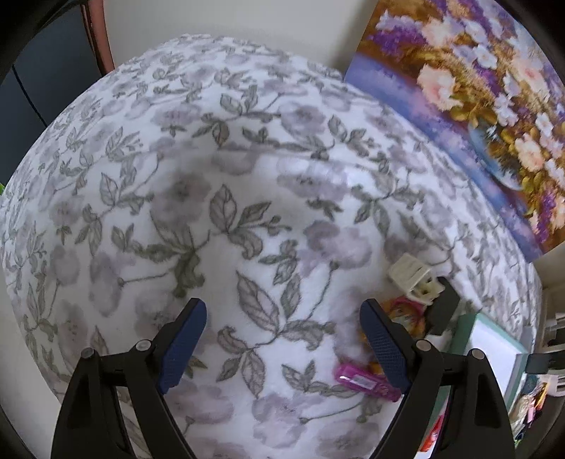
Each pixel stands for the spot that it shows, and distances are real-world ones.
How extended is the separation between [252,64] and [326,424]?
1.697ft

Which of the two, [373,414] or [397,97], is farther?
[397,97]

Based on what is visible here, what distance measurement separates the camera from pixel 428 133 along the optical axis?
280 millimetres

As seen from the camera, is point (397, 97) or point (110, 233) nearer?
point (110, 233)

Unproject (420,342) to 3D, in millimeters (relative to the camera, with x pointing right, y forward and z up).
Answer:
(56, 68, -40)

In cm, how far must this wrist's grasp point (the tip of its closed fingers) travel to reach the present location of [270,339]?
5.9

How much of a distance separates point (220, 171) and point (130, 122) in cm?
18.5

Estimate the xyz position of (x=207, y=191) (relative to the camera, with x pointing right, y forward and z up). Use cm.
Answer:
(-7.2, 19.9, 5.0)

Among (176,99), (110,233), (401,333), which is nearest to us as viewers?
(401,333)

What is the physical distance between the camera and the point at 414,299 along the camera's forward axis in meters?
0.153

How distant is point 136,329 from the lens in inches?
5.93

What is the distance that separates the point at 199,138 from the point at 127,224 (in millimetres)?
126

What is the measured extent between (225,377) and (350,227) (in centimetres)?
18.1

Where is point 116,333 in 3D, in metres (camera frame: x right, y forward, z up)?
(-0.154, 0.145, -0.084)

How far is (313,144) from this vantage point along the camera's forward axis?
235mm

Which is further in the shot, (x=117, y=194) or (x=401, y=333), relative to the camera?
(x=117, y=194)

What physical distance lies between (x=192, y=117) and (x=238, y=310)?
240 millimetres

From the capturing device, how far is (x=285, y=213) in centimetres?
20.3

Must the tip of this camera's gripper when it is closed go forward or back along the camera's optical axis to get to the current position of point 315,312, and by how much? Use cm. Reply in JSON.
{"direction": "forward", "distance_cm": 4.8}

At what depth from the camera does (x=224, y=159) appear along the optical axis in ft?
0.668

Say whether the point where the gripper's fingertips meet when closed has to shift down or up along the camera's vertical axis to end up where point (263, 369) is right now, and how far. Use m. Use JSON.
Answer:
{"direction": "down", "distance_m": 0.070}

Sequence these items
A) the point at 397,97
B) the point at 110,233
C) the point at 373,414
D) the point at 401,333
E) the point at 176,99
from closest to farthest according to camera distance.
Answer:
the point at 401,333, the point at 373,414, the point at 110,233, the point at 176,99, the point at 397,97

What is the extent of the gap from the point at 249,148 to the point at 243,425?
27.7 centimetres

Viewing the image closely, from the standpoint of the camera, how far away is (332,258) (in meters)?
0.195

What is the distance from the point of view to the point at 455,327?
18.8 cm

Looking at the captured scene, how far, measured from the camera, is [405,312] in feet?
0.519

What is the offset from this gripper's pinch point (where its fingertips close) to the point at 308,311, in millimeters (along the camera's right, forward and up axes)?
(23, 47, -24)
